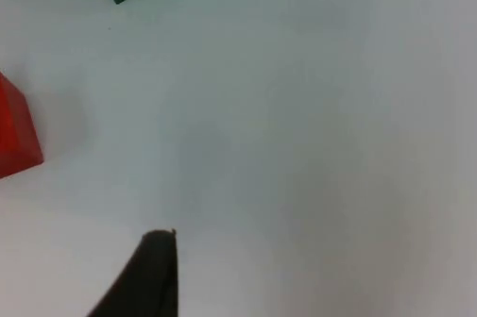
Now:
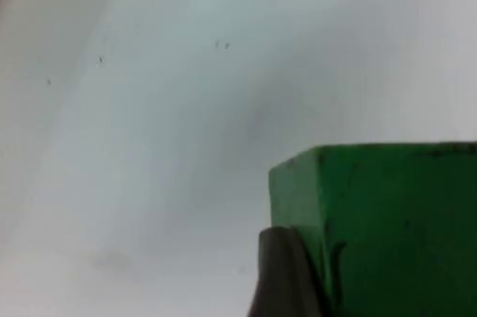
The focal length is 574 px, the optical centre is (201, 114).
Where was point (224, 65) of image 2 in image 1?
out of view
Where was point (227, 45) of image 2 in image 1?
out of view
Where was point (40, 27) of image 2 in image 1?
out of view
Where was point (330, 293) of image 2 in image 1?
on the gripper
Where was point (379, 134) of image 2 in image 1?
out of view
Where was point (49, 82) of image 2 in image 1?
out of view
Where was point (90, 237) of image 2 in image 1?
out of view
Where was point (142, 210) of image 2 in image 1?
out of view
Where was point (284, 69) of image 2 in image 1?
out of view
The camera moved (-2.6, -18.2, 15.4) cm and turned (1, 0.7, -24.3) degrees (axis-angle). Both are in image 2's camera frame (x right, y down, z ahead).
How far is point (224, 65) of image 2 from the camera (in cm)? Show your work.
In image 1: out of view, so can't triangulate
Depth by eye ≈ 28.9 cm
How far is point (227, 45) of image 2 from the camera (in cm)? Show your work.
In image 1: out of view, so can't triangulate
Depth by eye ≈ 29.2 cm
